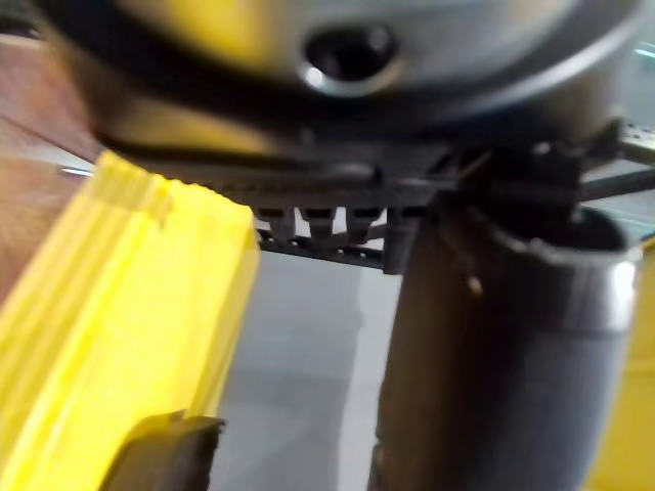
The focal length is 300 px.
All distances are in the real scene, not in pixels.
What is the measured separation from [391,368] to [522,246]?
0.037 metres

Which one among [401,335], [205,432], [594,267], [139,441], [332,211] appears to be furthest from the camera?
[205,432]

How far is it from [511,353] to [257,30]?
0.055m

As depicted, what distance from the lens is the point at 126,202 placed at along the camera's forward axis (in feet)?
0.674

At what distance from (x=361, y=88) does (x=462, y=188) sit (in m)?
0.024

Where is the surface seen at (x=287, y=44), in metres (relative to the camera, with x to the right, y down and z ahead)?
(-0.008, -0.029, 0.041)

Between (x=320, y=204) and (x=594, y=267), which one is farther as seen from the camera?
(x=320, y=204)

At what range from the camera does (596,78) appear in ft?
0.138

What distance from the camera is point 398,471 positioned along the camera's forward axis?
0.210 feet

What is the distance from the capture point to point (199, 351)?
33.0cm

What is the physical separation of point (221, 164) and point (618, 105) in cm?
6.5

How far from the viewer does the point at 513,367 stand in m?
0.043

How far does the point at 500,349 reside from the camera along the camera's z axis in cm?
4.3

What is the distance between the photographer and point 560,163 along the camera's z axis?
4.8cm

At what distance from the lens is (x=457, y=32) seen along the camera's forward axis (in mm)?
39

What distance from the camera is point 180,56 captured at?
0.139 feet

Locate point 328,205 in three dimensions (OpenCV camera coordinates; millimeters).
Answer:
(-4, -14, 75)

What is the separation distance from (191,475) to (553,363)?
0.304 m

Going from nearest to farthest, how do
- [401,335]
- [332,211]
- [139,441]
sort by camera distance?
[401,335] < [332,211] < [139,441]

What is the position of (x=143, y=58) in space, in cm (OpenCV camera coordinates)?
(-2.7, -2.8, 4.1)

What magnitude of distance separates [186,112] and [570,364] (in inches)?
2.57

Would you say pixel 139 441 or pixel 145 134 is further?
pixel 139 441

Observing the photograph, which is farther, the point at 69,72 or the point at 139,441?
the point at 139,441
